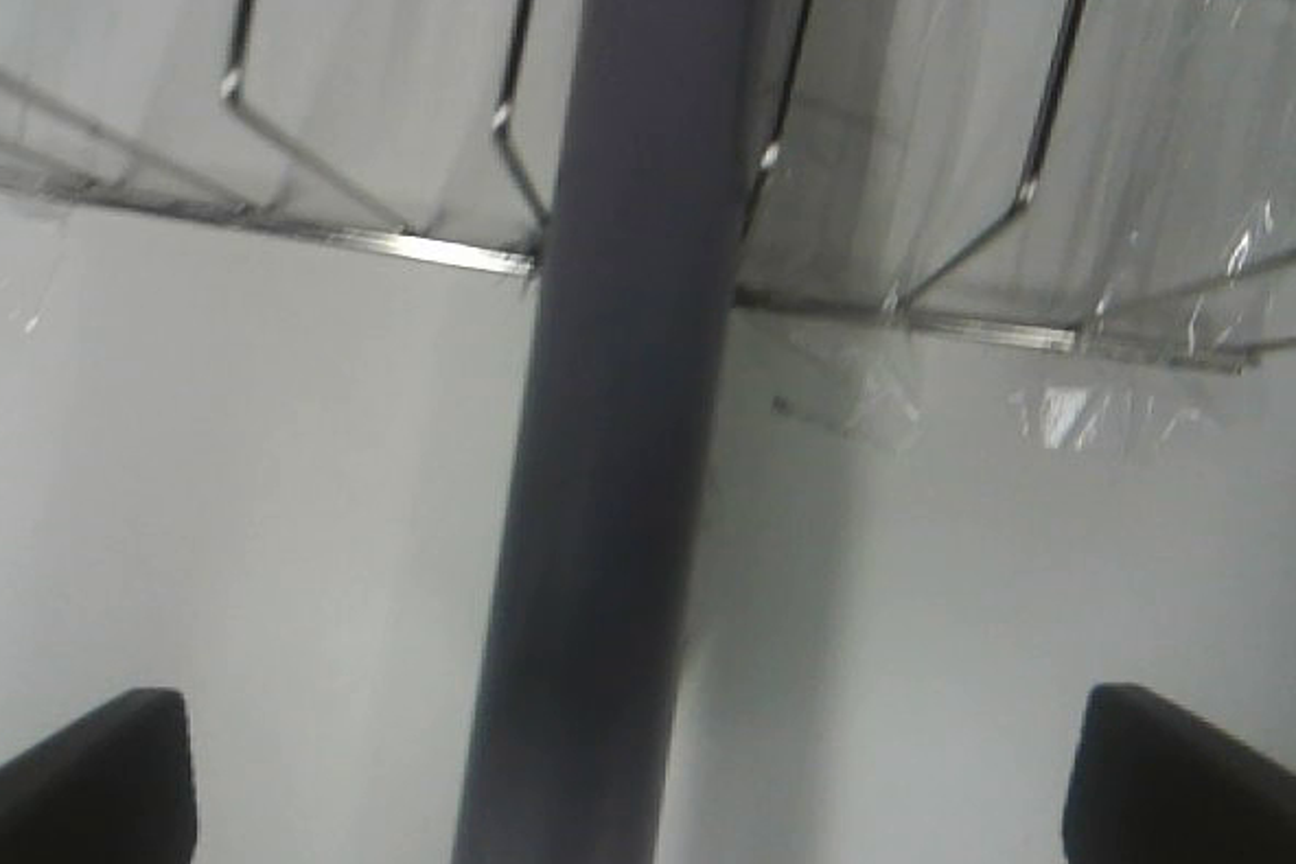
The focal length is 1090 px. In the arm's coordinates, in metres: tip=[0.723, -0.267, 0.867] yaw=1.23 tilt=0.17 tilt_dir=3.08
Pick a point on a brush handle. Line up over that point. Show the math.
Brush handle: pixel (600, 541)
Where the gripper would land: (638, 648)
Offset right in the image ~ -0.006 m
Offset up in the image ~ 0.015 m
Image right, in the arm's axes = (cos(yaw), sin(yaw)) = (cos(1.23), sin(1.23)) = (0.334, 0.942)
Image up, in the arm's axes = (-sin(yaw), cos(yaw)) = (-0.942, 0.334)
Move = offset right * image right + offset up * image up = -0.006 * (0.334, 0.942) + 0.015 * (-0.942, 0.334) = (-0.016, -0.001) m
Goal = tip + move = (0.723, -0.267) + (-0.016, -0.001) = (0.707, -0.268) m
Distance to move = sqrt((-0.016)**2 + (-0.001)**2) = 0.016 m
Already lined up (within 0.02 m)? 0.016 < 0.02, so yes
